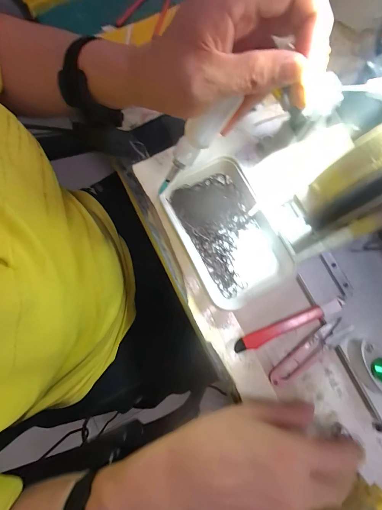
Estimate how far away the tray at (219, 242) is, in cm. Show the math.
Edge pixels: (186, 169), (260, 294)
Physical span parallel to the image plane ~ 17.5 cm
Apparent span = sqrt((260 - 186)**2 + (294 - 169)**2) = 145 px
Focal length ~ 280 px
Depth = focal length * physical span / apparent span = 280 * 17.5 / 145 = 33.8 cm
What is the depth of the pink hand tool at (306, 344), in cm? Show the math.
Edge pixels: (272, 383), (340, 318)
Physical span parallel to the image plane ~ 10.5 cm
Apparent span = sqrt((340 - 272)**2 + (383 - 318)**2) = 94 px
Depth = focal length * physical span / apparent span = 280 * 10.5 / 94 = 31.3 cm
